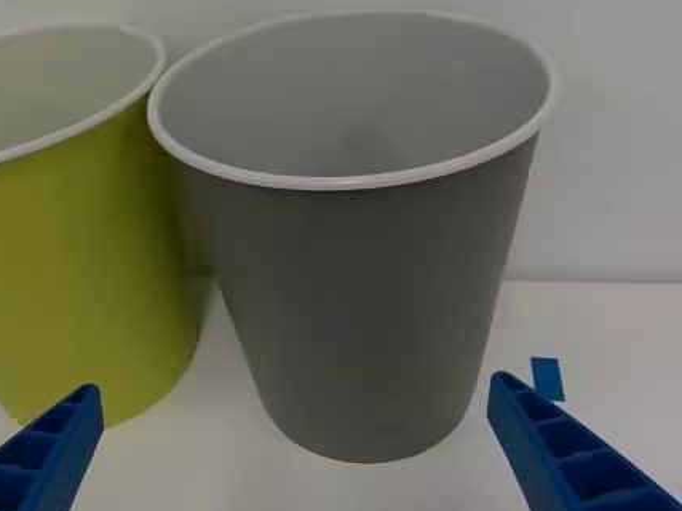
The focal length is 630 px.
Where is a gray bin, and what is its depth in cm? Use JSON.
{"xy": [358, 222], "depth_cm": 25.8}
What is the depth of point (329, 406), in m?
0.361
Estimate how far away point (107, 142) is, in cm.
32.0
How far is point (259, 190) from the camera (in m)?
0.254
